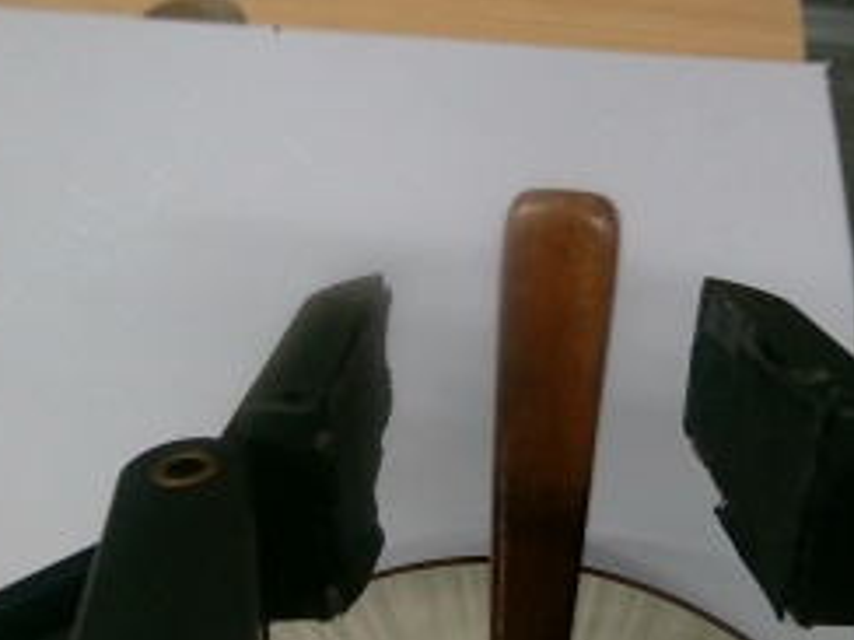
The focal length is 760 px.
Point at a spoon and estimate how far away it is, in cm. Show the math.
Pixel: (554, 410)
Endpoints: (495, 454), (593, 459)
Size in pixels = √((593 − 495)² + (459 − 454)²) = 98 px
True size ≈ 1.1 cm
Depth = focal length × true size / size in pixels = 760 × 1.1 / 98 = 8.5 cm
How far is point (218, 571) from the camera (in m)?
0.063
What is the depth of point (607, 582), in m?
0.162
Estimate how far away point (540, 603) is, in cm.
9.5
